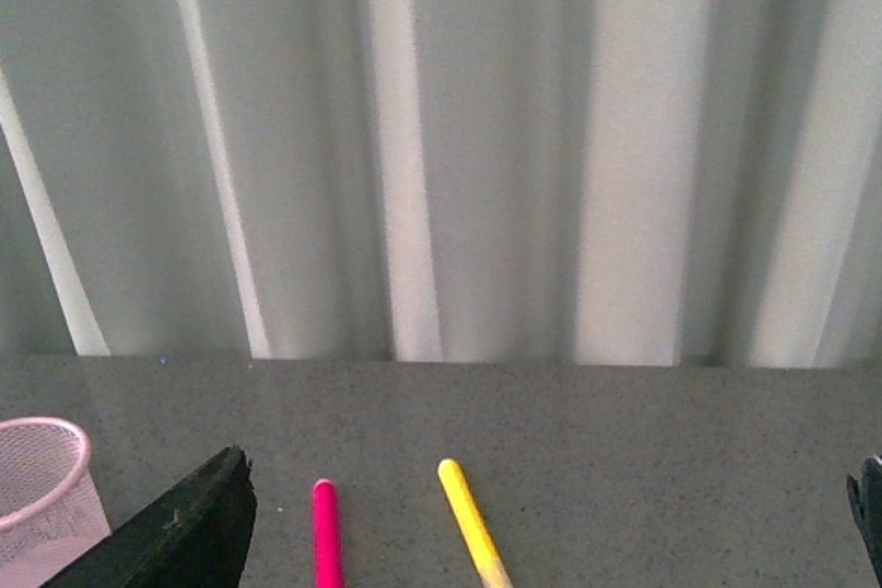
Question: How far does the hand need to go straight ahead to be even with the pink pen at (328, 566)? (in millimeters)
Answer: approx. 228 millimeters

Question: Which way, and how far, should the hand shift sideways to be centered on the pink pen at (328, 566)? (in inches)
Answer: 4.0 inches left

